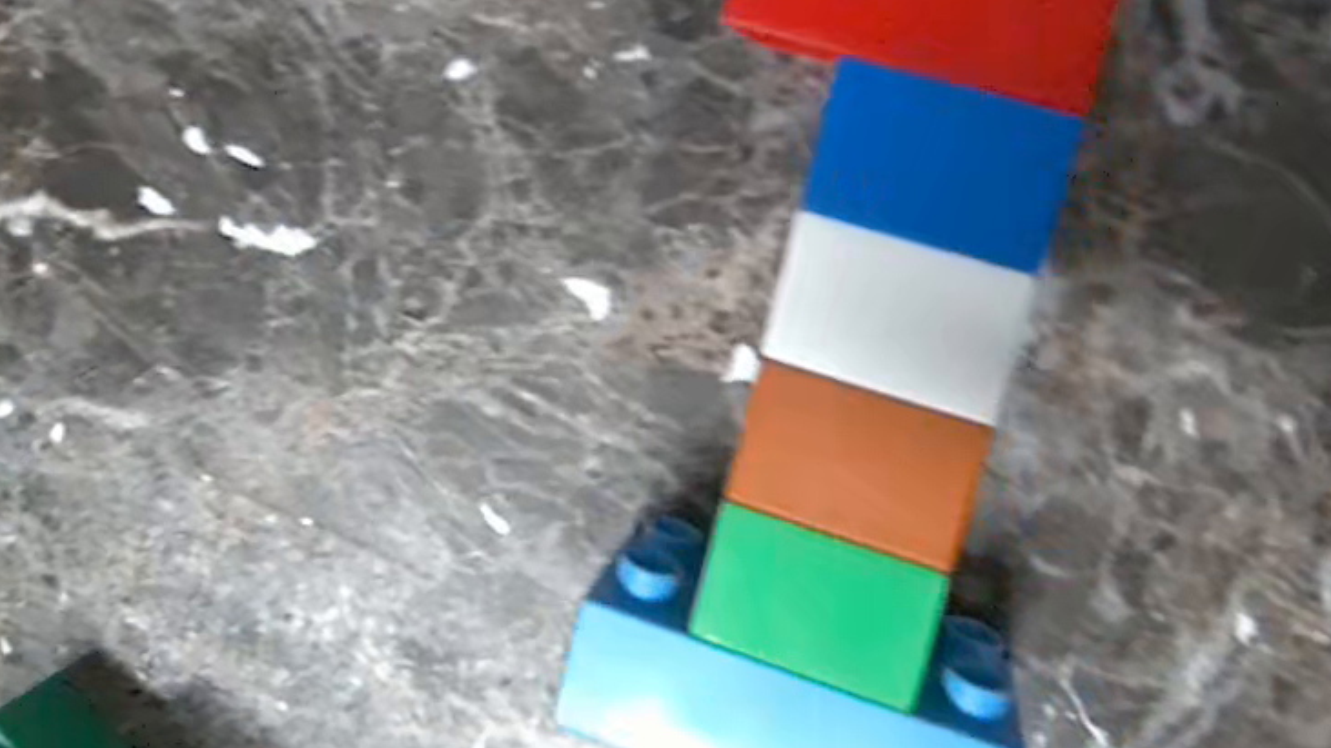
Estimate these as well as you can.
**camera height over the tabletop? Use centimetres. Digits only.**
19.4

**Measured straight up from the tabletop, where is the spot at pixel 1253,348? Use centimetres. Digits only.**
0.0

